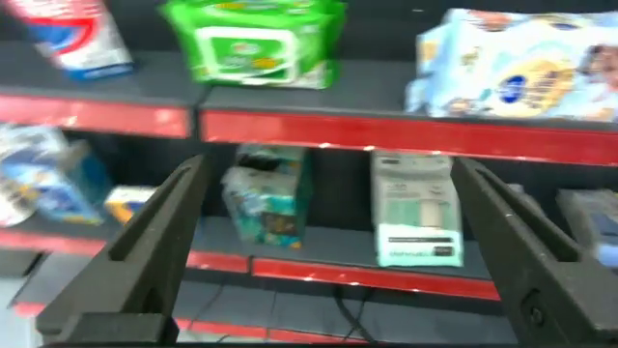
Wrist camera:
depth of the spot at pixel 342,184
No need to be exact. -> 81 cm.
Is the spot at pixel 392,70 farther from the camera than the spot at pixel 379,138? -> Yes.
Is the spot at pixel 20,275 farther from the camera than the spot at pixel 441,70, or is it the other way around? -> The spot at pixel 20,275.
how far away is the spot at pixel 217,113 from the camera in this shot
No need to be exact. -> 40 cm.
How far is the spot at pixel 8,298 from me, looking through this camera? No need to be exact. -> 111 cm.
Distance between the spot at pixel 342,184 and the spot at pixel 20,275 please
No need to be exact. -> 123 cm.
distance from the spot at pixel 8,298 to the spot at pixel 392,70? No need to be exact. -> 148 cm.
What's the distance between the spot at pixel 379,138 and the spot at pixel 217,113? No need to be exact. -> 21 cm.
